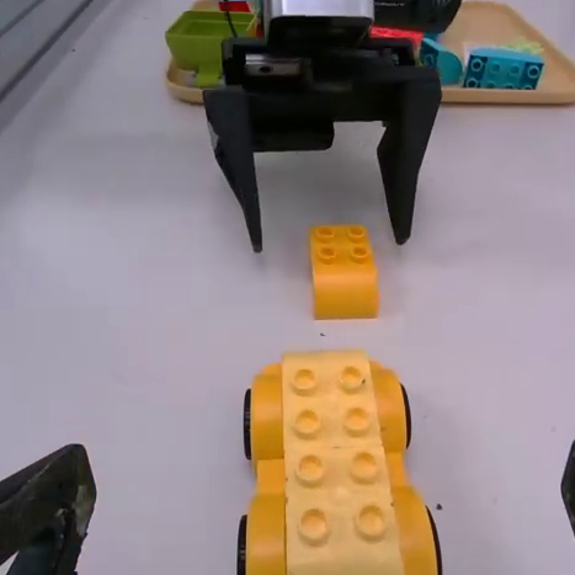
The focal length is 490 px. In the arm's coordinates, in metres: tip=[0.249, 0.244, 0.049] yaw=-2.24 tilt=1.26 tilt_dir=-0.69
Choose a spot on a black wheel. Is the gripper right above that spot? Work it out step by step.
Black wheel: at (244, 520)
Spot straight below the gripper: (321, 556)
Error right in the picture ≈ -0.024 m
Error up in the picture ≈ 0.016 m
Picture right, in the arm's axes = (cos(yaw), sin(yaw)) = (cos(-2.24), sin(-2.24)) = (-0.620, -0.784)
Picture up, in the arm's axes = (-sin(yaw), cos(yaw)) = (0.784, -0.620)
Move = error right * picture right + error up * picture up = -0.024 * (-0.620, -0.784) + 0.016 * (0.784, -0.620) = (0.027, 0.009) m
Goal = tip + move = (0.249, 0.244) + (0.027, 0.009) = (0.276, 0.253) m
Length of the move = sqrt(0.027^2 + 0.009^2) = 0.028 m
Lined up (within 0.02 m)? 0.028 >= 0.02, so no
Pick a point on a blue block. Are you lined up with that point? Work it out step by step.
Blue block: at (493, 68)
Spot straight below the gripper: (321, 556)
Error right in the picture ≈ 0.143 m
Error up in the picture ≈ 0.382 m
Picture right, in the arm's axes = (cos(yaw), sin(yaw)) = (cos(-2.24), sin(-2.24)) = (-0.620, -0.784)
Picture up, in the arm's axes = (-sin(yaw), cos(yaw)) = (0.784, -0.620)
Move = error right * picture right + error up * picture up = 0.143 * (-0.620, -0.784) + 0.382 * (0.784, -0.620) = (0.211, -0.349) m
Goal = tip + move = (0.249, 0.244) + (0.211, -0.349) = (0.460, -0.105) m
Length of the move = sqrt(0.211^2 + (-0.349)^2) = 0.408 m
Lined up (within 0.02 m)? 0.408 >= 0.02, so no
